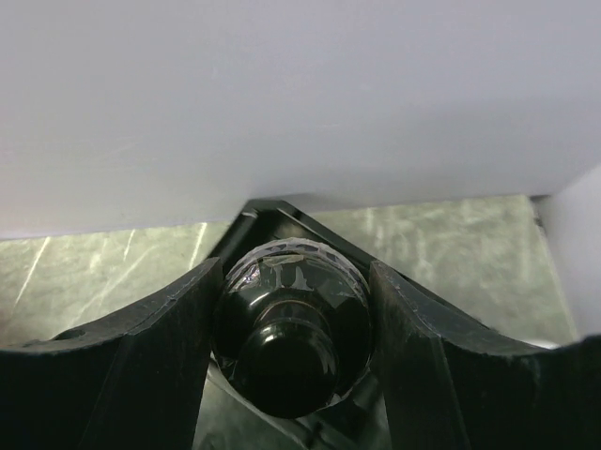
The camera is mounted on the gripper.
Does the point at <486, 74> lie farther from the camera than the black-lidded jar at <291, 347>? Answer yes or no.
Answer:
yes
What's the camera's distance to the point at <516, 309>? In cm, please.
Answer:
33 cm, roughly.
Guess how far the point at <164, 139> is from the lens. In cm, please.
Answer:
About 25 cm.
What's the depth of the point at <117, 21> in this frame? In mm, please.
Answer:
Maybe 163 mm.
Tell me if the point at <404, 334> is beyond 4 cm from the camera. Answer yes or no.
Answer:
yes
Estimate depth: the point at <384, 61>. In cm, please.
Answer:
The camera is 20 cm from the point at <384, 61>.
